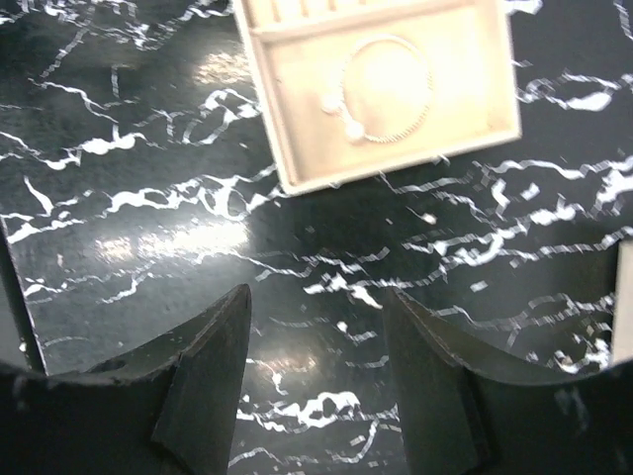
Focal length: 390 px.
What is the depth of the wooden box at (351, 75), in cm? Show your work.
Actual size ≈ 13.2 cm
Edges: (260, 98), (510, 36)
Size in pixels = √((510 - 260)² + (98 - 36)²) = 258 px
Distance = focal length × actual size / size in pixels = 390 × 13.2 / 258 = 20.0 cm
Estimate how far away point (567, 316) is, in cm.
27.0
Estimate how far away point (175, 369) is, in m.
0.07
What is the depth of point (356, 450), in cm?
28.2
